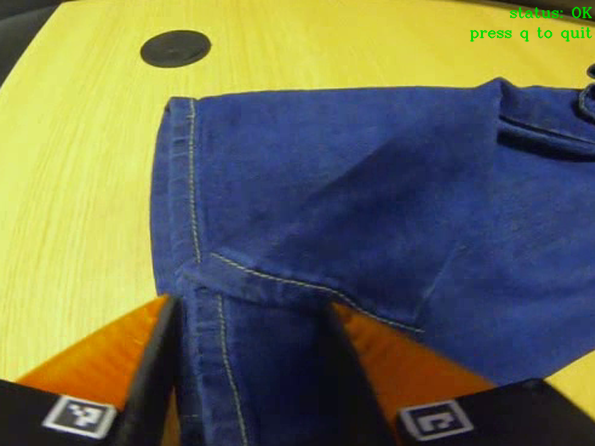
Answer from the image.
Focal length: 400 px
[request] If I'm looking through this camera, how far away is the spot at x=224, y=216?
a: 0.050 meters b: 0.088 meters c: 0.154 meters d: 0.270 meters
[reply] c: 0.154 meters
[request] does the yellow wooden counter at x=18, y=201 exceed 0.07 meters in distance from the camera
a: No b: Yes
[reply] b: Yes
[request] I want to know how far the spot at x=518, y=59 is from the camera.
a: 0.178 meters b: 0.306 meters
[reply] b: 0.306 meters
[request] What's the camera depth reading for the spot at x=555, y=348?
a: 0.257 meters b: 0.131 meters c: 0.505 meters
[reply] b: 0.131 meters
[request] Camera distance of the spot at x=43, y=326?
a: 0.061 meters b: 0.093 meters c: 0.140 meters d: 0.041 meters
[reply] c: 0.140 meters
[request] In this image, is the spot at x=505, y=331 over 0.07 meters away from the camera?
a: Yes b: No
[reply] a: Yes
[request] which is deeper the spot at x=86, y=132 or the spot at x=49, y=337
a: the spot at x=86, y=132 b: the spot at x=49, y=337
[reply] a: the spot at x=86, y=132
